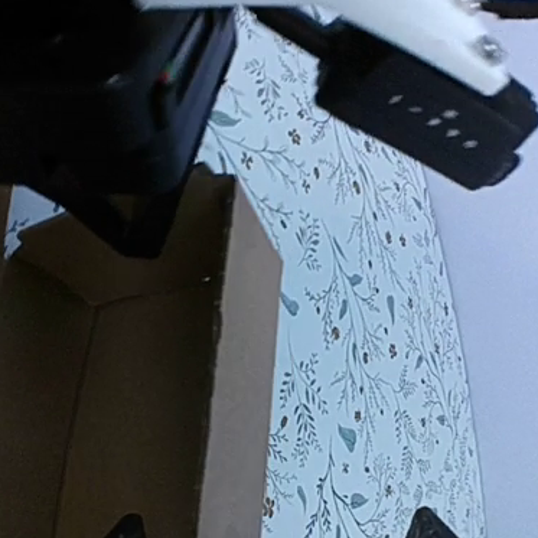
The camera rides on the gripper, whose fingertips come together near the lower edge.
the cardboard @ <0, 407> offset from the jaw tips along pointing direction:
6.9 centimeters.
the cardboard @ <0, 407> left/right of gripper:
Left.
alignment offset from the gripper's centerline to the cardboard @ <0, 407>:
Left 10.5 centimeters; down 2.6 centimeters.
